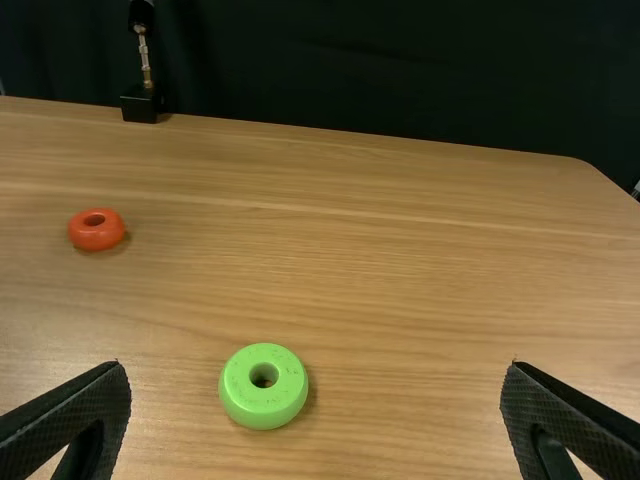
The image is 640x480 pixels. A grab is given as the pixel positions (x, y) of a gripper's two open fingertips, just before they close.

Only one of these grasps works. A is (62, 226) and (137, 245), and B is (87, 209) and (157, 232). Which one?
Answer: A

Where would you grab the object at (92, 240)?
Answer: [[57, 245], [138, 227]]

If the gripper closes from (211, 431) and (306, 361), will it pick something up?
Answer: Yes

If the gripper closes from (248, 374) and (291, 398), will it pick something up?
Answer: No

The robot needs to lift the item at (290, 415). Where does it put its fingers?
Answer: [[201, 391], [323, 394]]

